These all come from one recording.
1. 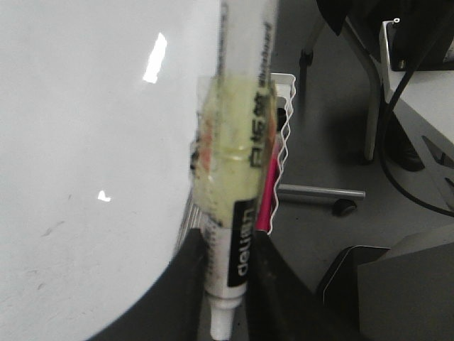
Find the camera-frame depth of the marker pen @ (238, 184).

8.9 centimeters

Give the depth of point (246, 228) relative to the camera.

9.4 centimeters

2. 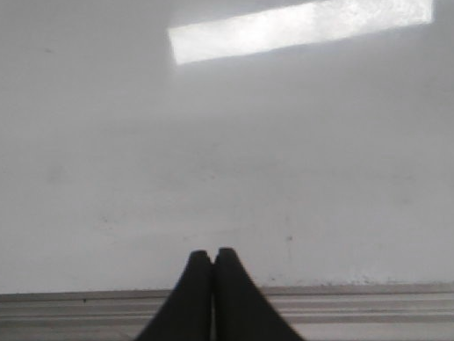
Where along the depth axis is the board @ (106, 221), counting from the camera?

18.2 centimeters

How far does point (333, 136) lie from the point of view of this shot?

18.2 centimeters

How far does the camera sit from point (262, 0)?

19.1 centimeters

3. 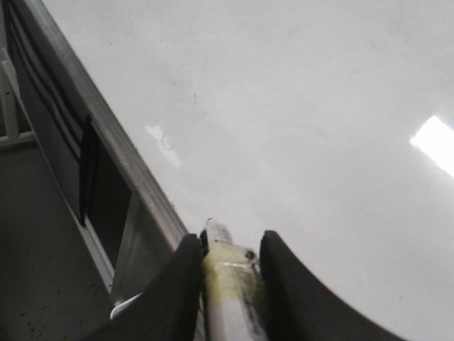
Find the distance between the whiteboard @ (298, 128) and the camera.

27.8 centimeters

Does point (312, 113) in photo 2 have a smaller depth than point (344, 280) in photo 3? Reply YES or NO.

YES

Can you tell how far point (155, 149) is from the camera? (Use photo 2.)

18.8 centimeters

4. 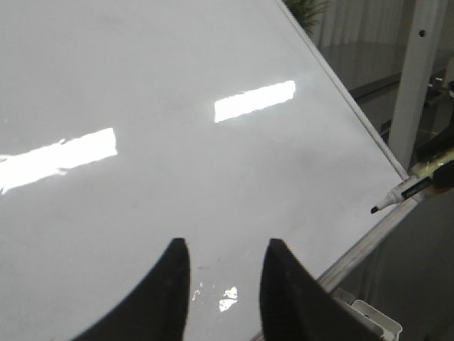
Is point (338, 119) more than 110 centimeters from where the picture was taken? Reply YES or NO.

NO

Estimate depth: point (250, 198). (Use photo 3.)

27.3 centimeters

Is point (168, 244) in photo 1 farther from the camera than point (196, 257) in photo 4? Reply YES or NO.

NO

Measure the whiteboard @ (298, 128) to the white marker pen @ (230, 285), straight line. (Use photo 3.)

20.3 centimeters

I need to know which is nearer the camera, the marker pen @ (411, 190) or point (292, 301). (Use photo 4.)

point (292, 301)

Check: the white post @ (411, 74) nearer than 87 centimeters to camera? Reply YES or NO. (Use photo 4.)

YES

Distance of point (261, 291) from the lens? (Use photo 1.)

8.2 centimeters

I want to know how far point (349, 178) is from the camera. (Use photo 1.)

115.8 centimeters

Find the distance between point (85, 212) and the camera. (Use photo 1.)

19.3 centimeters

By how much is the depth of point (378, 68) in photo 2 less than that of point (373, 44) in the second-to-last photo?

9.3 centimeters

